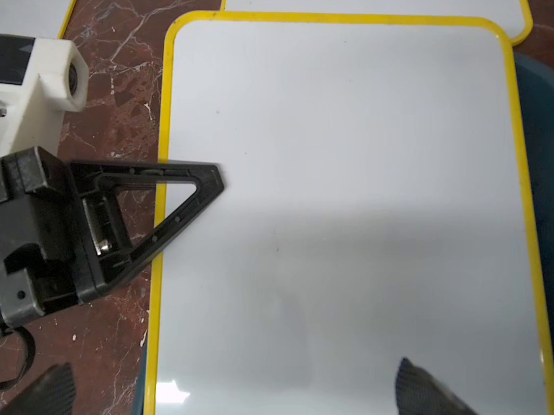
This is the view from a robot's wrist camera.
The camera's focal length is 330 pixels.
The forward offset of the held board located at (333, 200) from the gripper's fingertips along the approach axis is 11 cm.
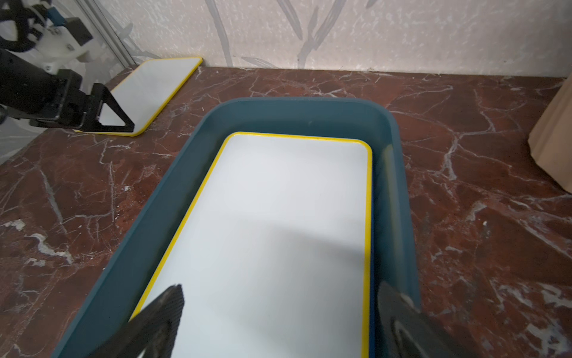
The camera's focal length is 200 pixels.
The forward offset of the board located at (279, 217) from the gripper's fingertips along the approach axis is 12 cm.
